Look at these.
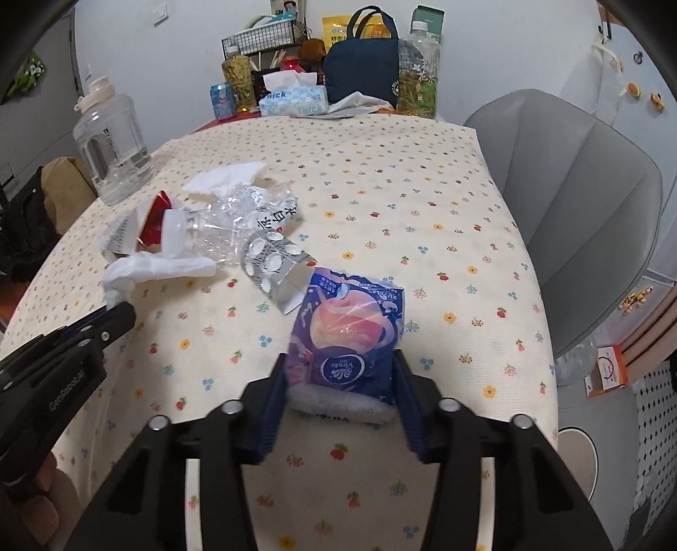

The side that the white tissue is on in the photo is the left.
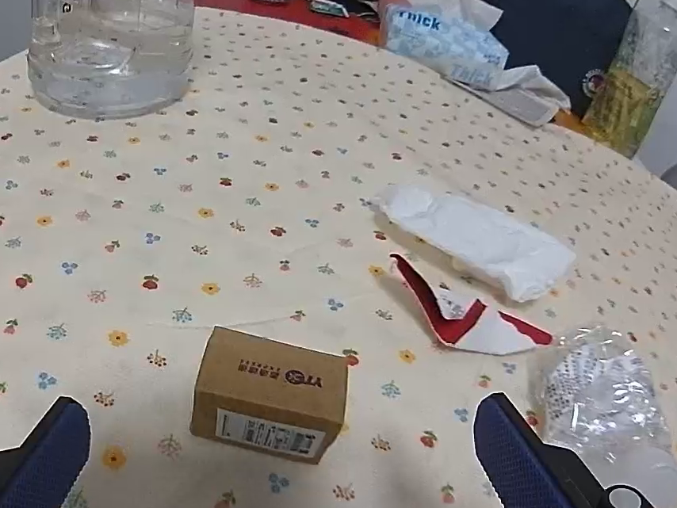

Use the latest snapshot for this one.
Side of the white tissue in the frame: right.
